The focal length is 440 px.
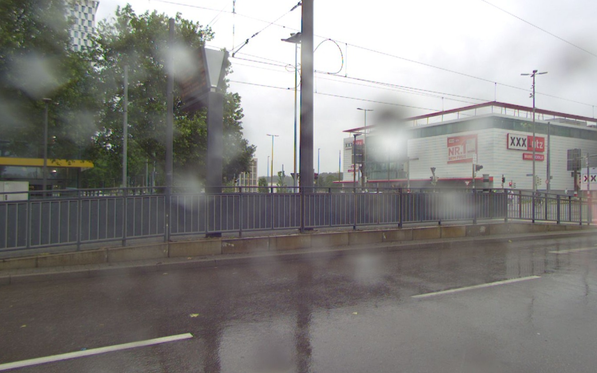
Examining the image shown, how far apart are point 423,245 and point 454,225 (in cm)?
180

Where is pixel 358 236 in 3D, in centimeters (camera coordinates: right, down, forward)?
(136, 110, 998)

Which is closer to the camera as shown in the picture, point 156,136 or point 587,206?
point 587,206

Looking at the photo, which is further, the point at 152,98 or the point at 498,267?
the point at 152,98

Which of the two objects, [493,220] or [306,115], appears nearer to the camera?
[306,115]

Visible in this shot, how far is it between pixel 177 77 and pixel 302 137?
3023mm

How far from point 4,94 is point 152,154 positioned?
14.7m

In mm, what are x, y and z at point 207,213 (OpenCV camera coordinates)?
(-1712, 480, 8226)

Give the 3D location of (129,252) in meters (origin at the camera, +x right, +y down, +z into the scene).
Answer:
(-2.87, 1.08, 7.36)

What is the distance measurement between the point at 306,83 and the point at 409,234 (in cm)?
434

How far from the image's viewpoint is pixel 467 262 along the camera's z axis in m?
12.0

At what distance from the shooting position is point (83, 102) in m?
31.6

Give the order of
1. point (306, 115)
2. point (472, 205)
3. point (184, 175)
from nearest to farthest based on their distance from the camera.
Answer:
point (306, 115), point (472, 205), point (184, 175)

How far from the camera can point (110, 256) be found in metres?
7.18

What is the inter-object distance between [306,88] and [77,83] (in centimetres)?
2957

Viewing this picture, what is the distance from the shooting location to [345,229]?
382 inches

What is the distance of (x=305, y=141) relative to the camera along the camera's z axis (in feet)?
31.9

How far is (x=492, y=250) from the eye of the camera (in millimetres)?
12582

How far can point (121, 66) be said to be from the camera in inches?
292

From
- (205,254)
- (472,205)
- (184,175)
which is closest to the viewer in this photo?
(205,254)

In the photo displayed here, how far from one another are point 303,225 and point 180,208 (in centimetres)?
287

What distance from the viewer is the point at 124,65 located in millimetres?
7442

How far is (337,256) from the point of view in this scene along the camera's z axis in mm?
9147
